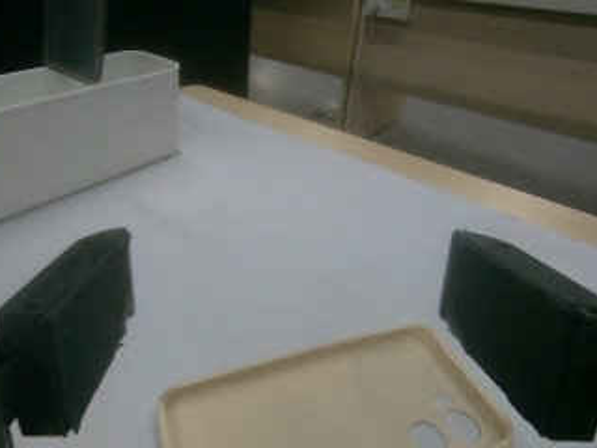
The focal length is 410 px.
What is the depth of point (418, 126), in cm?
224.5
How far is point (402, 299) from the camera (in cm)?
28.4
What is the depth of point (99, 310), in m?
0.08
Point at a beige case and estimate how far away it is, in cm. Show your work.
Pixel: (374, 391)
Edges: (174, 387), (478, 387)
Size in the image = 478 - 174 = 304 px
True size ≈ 16.7 cm
Depth = focal length · true size / size in the image = 410 · 16.7 / 304 = 22.5 cm
